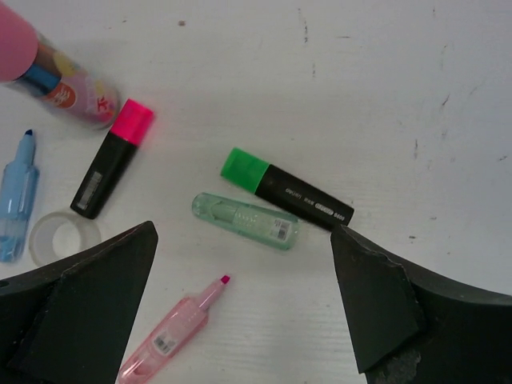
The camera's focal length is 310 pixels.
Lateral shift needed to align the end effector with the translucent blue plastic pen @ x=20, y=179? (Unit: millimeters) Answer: 196 mm left to line up with the translucent blue plastic pen @ x=20, y=179.
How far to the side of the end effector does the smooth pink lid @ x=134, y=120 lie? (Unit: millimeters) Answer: That's 96 mm left.
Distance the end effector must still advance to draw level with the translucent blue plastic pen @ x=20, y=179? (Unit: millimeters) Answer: About 96 mm.
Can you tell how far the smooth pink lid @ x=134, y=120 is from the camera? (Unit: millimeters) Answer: It's 258 mm away.
